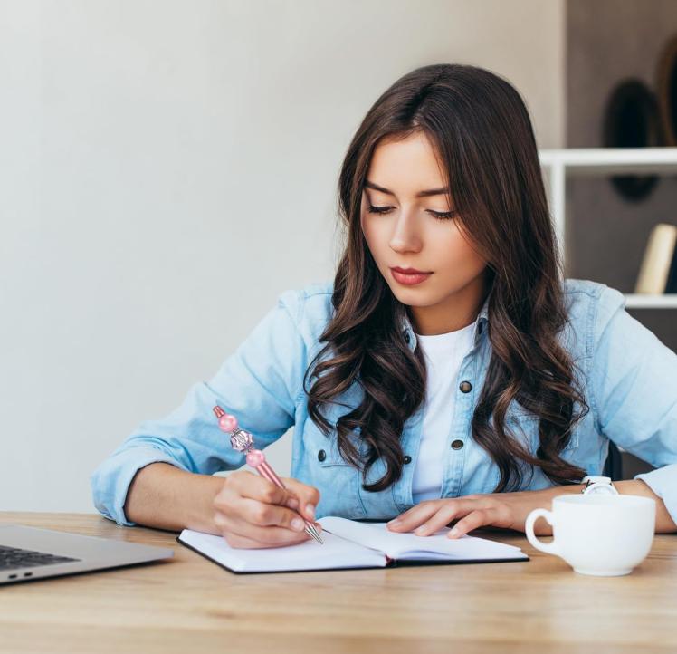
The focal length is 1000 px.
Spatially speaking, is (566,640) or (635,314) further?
(635,314)

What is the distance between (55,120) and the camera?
234 cm

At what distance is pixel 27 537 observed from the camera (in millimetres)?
1142

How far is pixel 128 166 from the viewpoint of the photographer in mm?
2473

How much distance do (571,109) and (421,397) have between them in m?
2.62

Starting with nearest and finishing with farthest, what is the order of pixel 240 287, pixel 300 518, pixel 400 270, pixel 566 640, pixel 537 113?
pixel 566 640
pixel 300 518
pixel 400 270
pixel 240 287
pixel 537 113

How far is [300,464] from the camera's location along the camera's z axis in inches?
63.4

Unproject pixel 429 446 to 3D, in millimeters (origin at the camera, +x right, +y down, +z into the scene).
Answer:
(140, 183, 1530)

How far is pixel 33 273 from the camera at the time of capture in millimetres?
2328

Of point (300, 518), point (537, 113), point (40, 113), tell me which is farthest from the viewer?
point (537, 113)

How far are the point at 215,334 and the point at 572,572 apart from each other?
177 centimetres

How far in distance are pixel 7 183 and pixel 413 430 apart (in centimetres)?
125

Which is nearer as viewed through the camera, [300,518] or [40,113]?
[300,518]

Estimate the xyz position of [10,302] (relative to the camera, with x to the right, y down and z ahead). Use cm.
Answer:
(-76, -6, 230)

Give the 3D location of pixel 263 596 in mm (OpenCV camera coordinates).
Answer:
(-67, 242, 896)

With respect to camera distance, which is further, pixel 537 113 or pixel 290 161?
pixel 537 113

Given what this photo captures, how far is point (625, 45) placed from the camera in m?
3.92

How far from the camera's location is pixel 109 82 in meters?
2.43

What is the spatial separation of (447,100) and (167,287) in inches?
50.5

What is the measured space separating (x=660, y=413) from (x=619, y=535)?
0.58 metres

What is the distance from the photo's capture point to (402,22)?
3152 mm

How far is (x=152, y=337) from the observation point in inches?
100

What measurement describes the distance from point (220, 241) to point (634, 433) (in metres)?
1.43
